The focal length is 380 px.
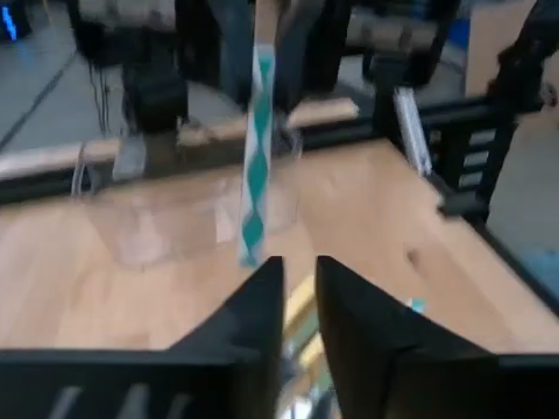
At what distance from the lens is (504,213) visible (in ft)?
6.366

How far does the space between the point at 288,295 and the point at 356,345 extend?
0.326 metres

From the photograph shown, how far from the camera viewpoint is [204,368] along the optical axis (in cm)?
3.4

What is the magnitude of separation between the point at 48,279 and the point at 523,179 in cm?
241.0

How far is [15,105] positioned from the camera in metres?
3.427

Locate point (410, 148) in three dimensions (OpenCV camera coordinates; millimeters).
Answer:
(200, -94, 585)

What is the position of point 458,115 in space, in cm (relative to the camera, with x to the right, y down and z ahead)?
(31.5, -16.5, 67.5)

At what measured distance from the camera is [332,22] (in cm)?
16.5

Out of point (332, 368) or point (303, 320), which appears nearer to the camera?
point (332, 368)

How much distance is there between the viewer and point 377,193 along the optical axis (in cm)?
52.9

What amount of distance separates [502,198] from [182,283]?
208.1 centimetres

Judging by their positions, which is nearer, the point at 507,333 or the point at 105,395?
the point at 105,395

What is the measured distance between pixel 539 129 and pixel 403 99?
263.0cm

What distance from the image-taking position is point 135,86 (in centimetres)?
52.1

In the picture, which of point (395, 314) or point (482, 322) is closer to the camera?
point (395, 314)

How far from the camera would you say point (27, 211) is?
56.1 cm

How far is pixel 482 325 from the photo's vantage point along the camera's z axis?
34.7cm

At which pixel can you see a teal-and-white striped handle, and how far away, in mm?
[254, 153], 117 mm
